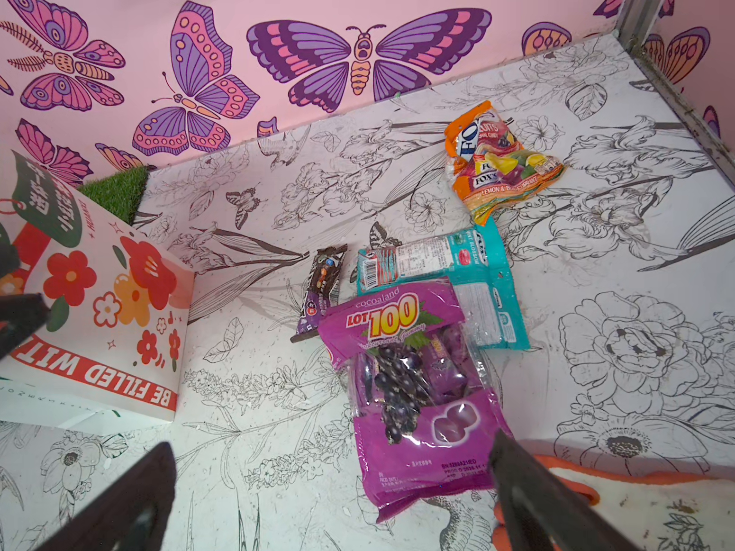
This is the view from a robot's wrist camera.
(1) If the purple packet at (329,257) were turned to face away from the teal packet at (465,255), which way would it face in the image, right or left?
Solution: Left.
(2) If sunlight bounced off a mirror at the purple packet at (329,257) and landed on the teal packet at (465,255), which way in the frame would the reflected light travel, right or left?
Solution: Right.
